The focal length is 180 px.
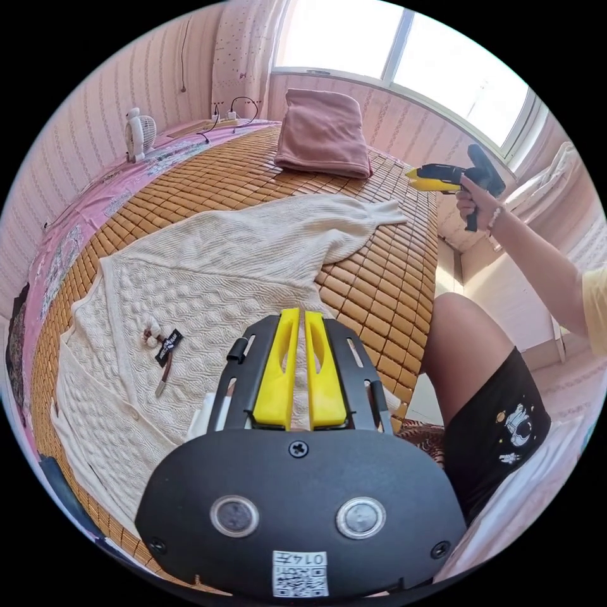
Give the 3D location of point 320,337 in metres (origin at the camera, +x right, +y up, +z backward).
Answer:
(0.009, -0.015, -0.098)

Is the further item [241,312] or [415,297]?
[415,297]

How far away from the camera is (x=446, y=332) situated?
0.748ft

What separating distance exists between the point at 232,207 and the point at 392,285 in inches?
12.33

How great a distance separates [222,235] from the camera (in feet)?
0.799

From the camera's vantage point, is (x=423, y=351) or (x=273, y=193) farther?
(x=273, y=193)

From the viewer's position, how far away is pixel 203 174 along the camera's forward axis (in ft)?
1.095

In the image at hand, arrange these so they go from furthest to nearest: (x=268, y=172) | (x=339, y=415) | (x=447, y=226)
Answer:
1. (x=447, y=226)
2. (x=268, y=172)
3. (x=339, y=415)

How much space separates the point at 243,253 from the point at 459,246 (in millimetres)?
1632

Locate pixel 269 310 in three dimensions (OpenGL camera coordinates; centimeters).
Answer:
(-4.1, -0.1, -20.6)

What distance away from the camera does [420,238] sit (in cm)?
32.0

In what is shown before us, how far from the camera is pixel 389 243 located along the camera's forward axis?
0.297 meters

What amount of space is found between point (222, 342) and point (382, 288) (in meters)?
0.230

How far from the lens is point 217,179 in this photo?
0.325 m

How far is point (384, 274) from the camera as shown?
0.869 ft

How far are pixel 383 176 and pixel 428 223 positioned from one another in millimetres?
211

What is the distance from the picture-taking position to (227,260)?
22.6cm

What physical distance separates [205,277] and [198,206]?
0.629 feet

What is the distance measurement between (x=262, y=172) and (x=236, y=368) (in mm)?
458

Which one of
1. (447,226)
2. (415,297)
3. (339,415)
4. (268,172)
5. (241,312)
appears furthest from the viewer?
(447,226)

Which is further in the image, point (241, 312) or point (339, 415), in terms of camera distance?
point (241, 312)

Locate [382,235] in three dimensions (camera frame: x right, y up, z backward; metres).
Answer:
(0.147, 0.141, -0.302)

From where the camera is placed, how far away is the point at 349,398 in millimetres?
66
